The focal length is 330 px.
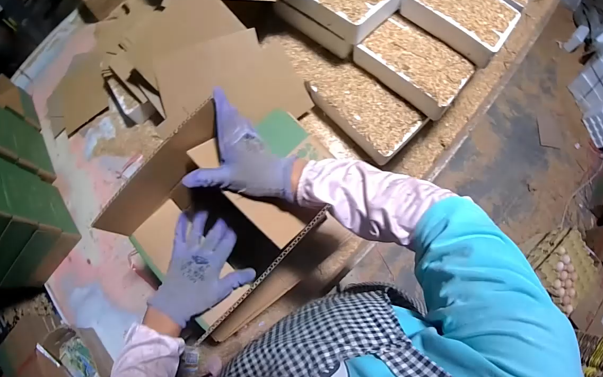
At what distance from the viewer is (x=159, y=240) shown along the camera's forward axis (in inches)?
18.59

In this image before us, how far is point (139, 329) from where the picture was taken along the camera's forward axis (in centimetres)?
34.1

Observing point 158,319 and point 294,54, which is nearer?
point 158,319

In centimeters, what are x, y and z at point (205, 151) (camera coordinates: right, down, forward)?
(-13.0, -4.8, 42.5)

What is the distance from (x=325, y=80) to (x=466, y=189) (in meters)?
1.07

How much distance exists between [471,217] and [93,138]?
905 millimetres

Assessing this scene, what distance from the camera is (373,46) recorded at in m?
0.63

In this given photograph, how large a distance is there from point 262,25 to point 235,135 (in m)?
0.46

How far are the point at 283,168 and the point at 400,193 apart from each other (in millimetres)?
141

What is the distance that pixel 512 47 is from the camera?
0.95 metres

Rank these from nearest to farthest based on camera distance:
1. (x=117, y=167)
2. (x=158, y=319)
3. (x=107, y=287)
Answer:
(x=158, y=319) → (x=107, y=287) → (x=117, y=167)

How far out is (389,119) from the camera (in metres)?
0.66

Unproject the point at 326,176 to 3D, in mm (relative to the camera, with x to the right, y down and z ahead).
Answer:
(29, -14, 371)

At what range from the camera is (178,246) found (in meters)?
0.44

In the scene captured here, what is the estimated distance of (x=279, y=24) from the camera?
72.1cm

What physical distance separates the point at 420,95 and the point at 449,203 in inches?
16.10

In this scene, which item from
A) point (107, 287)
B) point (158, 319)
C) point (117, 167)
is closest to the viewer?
point (158, 319)

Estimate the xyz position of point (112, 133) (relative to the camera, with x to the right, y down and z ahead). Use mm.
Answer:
(-519, -138, 774)

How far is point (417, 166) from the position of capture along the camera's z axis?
89.3 centimetres

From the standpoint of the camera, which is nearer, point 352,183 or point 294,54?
point 352,183

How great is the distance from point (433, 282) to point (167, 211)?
38.5 centimetres

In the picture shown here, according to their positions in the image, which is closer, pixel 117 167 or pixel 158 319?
pixel 158 319

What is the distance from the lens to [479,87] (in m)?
0.94
